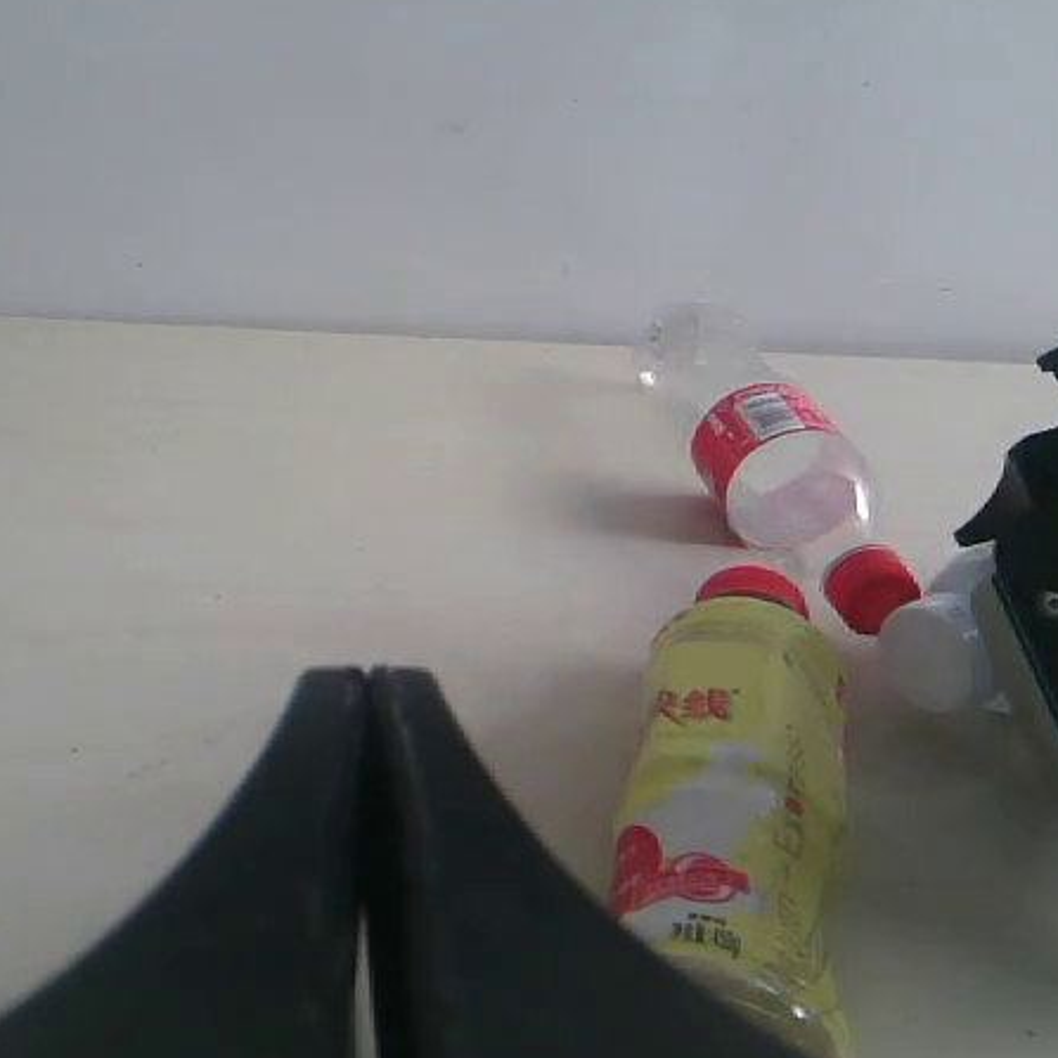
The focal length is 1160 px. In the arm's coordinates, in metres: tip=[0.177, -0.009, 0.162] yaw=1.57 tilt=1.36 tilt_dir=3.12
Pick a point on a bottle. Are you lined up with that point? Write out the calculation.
Bottle: at (730, 827)
Going straight down, the gripper lands: below the image
Gap right in the image ≈ 0.105 m
Gap up in the image ≈ 0.118 m
Image right, in the arm's axes = (cos(yaw), sin(yaw)) = (cos(1.57), sin(1.57)) = (0.001, 1.000)
Image up, in the arm's axes = (-sin(yaw), cos(yaw)) = (-1.000, 0.001)
Move = gap right × image right + gap up × image up = 0.105 × (0.001, 1.000) + 0.118 × (-1.000, 0.001) = (-0.118, 0.105) m
Goal = tip + move = (0.177, -0.009) + (-0.118, 0.105) = (0.059, 0.096) m
Distance to move = √((-0.118)² + 0.105²) = 0.158 m
Lined up (within 0.02 m)? 0.158 ≥ 0.02, so no
